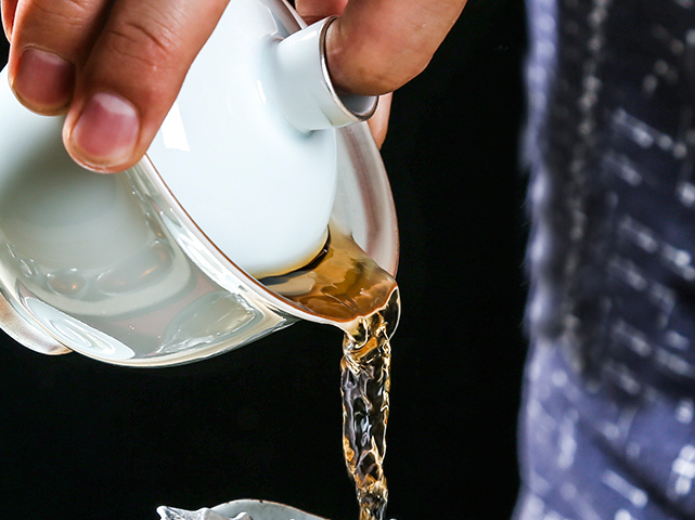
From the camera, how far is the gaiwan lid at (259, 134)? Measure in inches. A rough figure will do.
12

